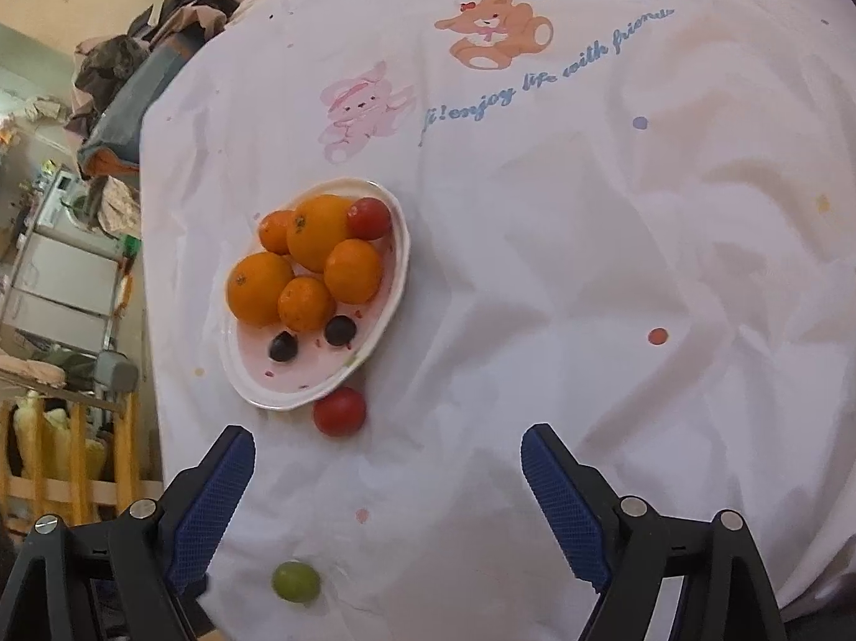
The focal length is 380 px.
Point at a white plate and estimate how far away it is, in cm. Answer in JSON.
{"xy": [396, 286], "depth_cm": 23.9}
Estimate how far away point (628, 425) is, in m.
0.148
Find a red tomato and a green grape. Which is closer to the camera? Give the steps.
Red tomato: pixel (368, 217), depth ≈ 25.4 cm
Green grape: pixel (294, 582), depth ≈ 20.6 cm
Comparison: 20.6 < 25.4
Answer: green grape
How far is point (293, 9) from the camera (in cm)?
50.9
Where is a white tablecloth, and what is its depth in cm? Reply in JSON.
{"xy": [620, 261], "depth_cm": 17.5}
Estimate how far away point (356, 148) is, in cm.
33.3
